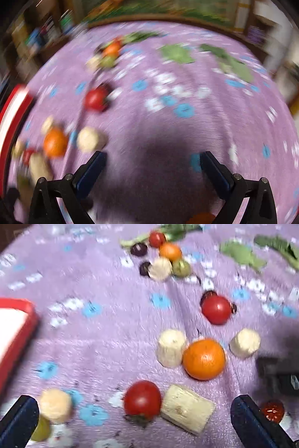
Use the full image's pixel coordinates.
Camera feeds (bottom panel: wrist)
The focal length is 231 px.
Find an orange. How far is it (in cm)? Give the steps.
Position in the image: (203, 359)
Edge pixels: (185, 371), (223, 348)
Size in pixels = √((223 - 185)² + (371 - 348)²) = 44 px
Actual size ≈ 3.7 cm
Depth = focal length · actual size / size in pixels = 231 · 3.7 / 44 = 19.4 cm
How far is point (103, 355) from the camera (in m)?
0.224
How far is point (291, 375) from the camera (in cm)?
13.8
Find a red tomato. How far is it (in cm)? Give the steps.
Position in the image: (142, 399)
Edge pixels: (124, 395), (161, 403)
Size in pixels = √((161 - 124)² + (403 - 395)²) = 38 px
Actual size ≈ 2.8 cm
Depth = focal length · actual size / size in pixels = 231 · 2.8 / 38 = 17.0 cm
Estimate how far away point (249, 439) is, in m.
0.083
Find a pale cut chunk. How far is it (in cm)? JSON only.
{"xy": [188, 409], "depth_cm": 15.0}
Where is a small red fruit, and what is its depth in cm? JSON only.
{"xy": [272, 410], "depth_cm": 14.9}
